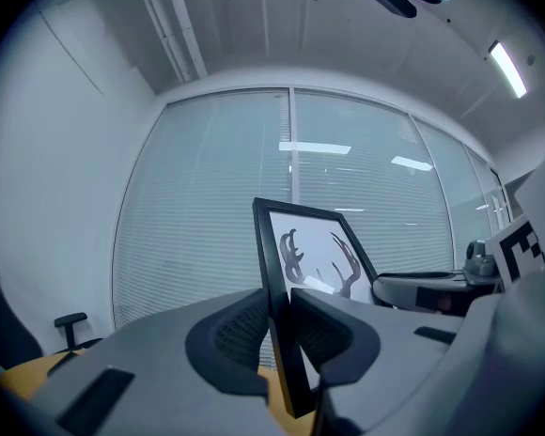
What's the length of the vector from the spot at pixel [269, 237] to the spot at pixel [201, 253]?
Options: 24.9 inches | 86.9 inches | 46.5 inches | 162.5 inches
24.9 inches
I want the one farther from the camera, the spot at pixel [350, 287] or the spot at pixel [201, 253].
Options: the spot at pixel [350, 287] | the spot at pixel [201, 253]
the spot at pixel [201, 253]
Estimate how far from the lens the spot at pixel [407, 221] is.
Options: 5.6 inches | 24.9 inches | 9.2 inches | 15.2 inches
24.9 inches
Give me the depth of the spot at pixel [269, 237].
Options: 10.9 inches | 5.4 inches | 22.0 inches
5.4 inches
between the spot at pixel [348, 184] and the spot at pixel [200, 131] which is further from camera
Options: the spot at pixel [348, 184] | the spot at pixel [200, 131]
the spot at pixel [200, 131]
